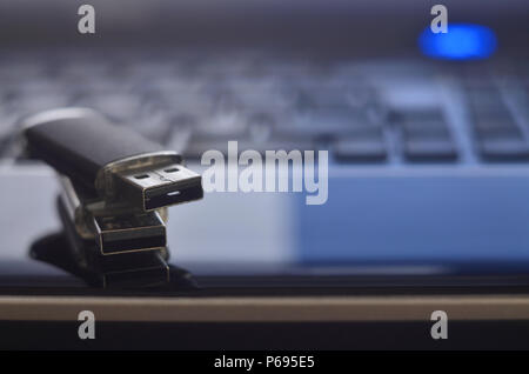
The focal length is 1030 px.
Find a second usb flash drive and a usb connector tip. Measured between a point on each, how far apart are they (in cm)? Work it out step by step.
Second usb flash drive: pixel (109, 160), depth ≈ 21.7 cm
Usb connector tip: pixel (160, 186), depth ≈ 20.8 cm
Gap in the image plane ≈ 1.3 cm
Depth gap = 21.7 - 20.8 = 0.9 cm
Straight-line distance = sqrt(gap in the image plane^2 + depth gap^2) = sqrt(1.3^2 + 0.9^2) = 1.6 cm
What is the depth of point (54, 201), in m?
0.246
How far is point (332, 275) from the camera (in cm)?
21.1
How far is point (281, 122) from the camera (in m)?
0.298
